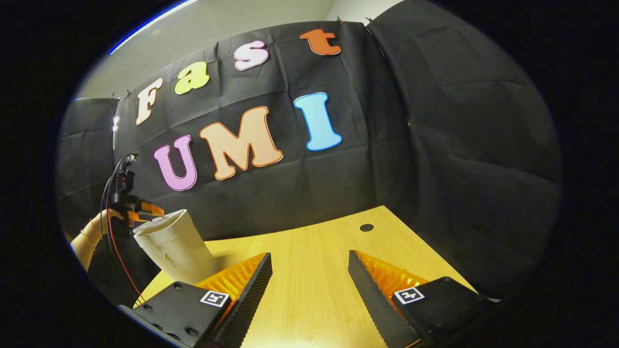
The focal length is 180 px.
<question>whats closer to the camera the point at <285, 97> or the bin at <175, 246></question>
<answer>The bin at <175, 246></answer>
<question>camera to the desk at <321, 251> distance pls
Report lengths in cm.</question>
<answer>56.2 cm</answer>
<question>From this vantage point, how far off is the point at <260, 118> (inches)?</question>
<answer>30.8 in</answer>
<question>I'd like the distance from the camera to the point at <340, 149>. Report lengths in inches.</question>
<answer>32.3 in</answer>
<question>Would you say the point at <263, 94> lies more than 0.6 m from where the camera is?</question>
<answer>Yes</answer>
